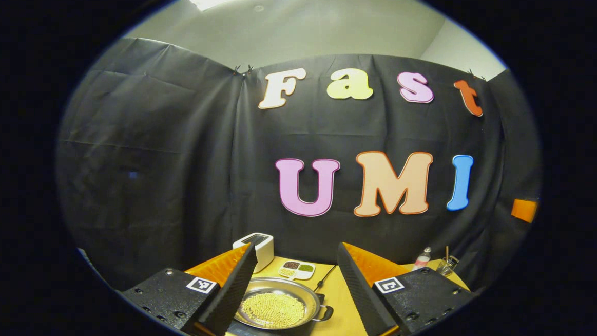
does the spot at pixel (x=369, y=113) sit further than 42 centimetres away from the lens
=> yes
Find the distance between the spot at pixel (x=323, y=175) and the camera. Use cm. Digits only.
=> 68.7
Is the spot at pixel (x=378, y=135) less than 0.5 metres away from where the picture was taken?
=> no
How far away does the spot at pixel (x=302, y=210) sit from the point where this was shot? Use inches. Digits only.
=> 27.7
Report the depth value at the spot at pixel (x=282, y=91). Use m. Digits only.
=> 0.834
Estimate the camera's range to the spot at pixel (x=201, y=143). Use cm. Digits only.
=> 72.8
